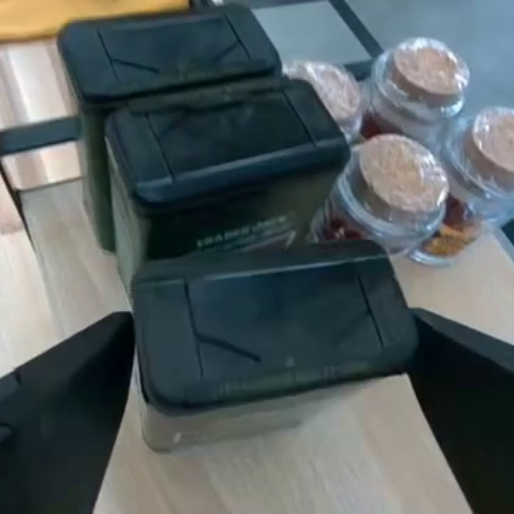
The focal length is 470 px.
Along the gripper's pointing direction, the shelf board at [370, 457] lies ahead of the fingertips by three centimetres.
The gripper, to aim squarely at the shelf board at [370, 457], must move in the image down.
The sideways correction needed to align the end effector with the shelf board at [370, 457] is four centimetres right.
